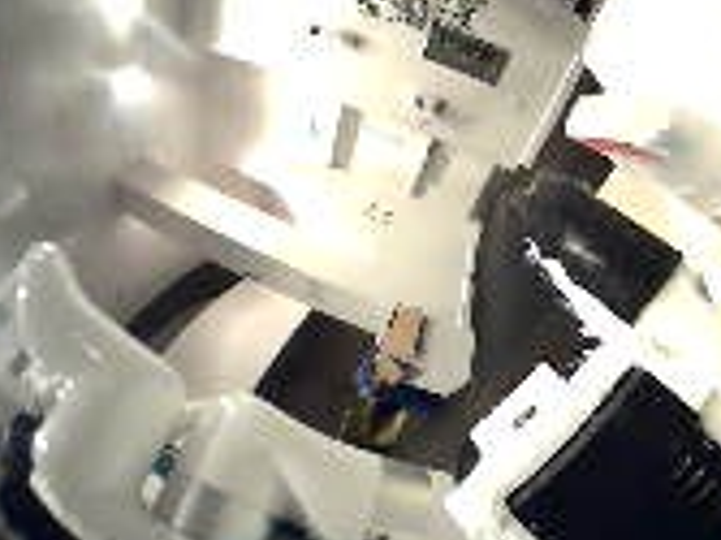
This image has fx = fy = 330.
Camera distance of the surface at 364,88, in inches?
119.6 in.
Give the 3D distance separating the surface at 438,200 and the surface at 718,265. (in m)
3.891 m.
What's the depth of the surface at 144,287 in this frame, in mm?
4607 mm.
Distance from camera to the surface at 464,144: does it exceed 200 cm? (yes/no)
Yes.
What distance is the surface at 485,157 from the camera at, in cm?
310.7 cm.
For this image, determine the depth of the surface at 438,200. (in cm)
393.2 cm.
